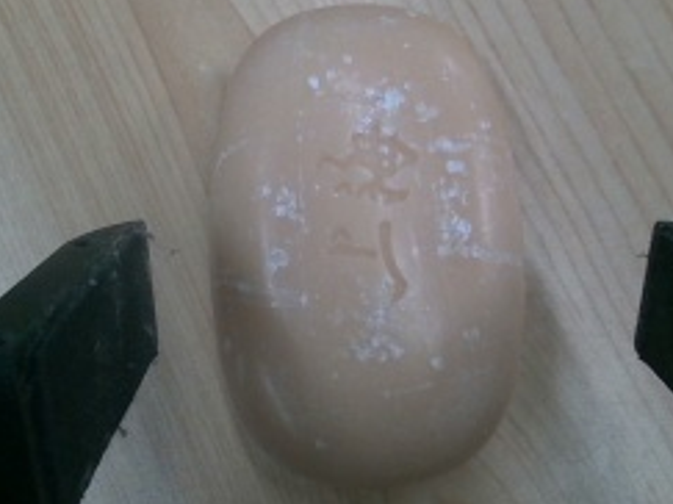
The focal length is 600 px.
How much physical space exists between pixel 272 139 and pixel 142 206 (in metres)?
0.041

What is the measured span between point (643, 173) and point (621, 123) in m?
0.012

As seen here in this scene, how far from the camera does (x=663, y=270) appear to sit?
90 mm

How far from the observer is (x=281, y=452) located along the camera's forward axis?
0.105 m

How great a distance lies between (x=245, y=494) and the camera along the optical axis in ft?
0.401

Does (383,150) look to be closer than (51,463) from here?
No

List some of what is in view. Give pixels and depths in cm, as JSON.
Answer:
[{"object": "peach soap bar", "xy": [366, 245], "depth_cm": 10.1}]

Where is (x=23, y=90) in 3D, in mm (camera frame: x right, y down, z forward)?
(-71, -37, 136)

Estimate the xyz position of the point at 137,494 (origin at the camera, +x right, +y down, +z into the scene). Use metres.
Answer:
(-0.040, 0.048, 0.123)

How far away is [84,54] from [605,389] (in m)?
0.136

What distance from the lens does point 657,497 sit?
0.120 metres

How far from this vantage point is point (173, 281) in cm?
12.9

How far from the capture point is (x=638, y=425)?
122 millimetres

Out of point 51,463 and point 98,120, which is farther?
point 98,120

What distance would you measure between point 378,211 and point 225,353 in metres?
0.036

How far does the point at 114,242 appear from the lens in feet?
0.287

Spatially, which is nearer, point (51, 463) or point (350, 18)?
point (51, 463)

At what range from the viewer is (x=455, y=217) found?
0.102 m
